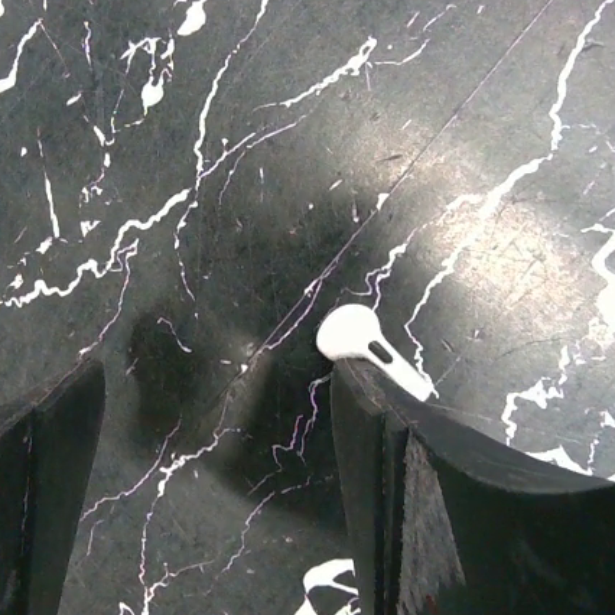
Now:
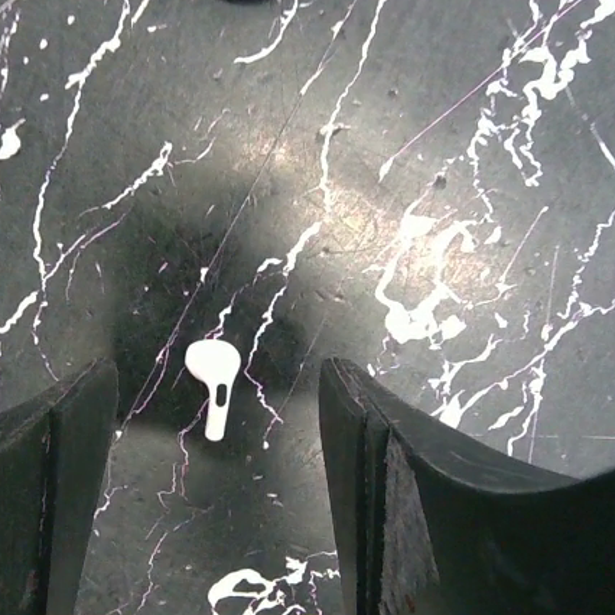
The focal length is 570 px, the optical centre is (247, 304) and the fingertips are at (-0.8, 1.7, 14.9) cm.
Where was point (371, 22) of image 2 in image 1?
out of view
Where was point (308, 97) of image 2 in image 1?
[559, 0]
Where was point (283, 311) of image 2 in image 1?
[469, 261]
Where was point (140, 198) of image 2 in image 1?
[326, 99]
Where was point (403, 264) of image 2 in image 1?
out of view
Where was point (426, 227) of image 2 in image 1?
out of view
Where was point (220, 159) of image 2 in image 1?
[430, 65]
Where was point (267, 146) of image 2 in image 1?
[493, 56]
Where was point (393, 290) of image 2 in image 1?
out of view
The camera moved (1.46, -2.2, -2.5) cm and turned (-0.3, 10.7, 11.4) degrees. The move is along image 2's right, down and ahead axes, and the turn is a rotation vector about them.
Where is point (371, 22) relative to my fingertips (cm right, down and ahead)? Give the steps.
In image 1: out of view, so can't triangulate
Estimated depth ≈ 16.3 cm
Right of the camera = (x - centre x) × depth / focal length = (371 - 247) × 16.3 / 570 = 3.5 cm
Down from the camera = (y - centre y) × depth / focal length = (22 - 304) × 16.3 / 570 = -8.1 cm
From the fingertips = (right, down, depth) - fingertips = (3.5, -8.1, 16.3) - (-0.8, 1.7, 14.9) = (4.3, -9.8, 1.4) cm
Between the fingers? no
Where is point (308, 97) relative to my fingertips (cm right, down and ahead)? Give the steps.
In image 1: (559, 0)
Lens distortion: small
Without the rotation = (559, 0) rotated by (0.3, -10.7, -11.4) degrees = (373, -25)
Shift in y = -25 - 97 = -122 px
Pixels from centre = -25 - 304 = -329 px
Depth = (focal length × move down - pixels from centre × move ahead) / shift = (570 × (-2.2) - (-329) × (-2.5)) / (-122) = (-1254 - 822.5) / (-122) = -2076.5 / (-122) = 17.0 cm
Right of the camera = (x - centre x) × depth / focal length = (308 - 247) × 17.0 / 570 = 1.8 cm
Down from the camera = (y - centre y) × depth / focal length = (97 - 304) × 17.0 / 570 = -6.2 cm
From the fingertips = (right, down, depth) - fingertips = (1.8, -6.2, 17.0) - (-0.8, 1.7, 14.9) = (2.6, -7.9, 2.1) cm
Between the fingers? no
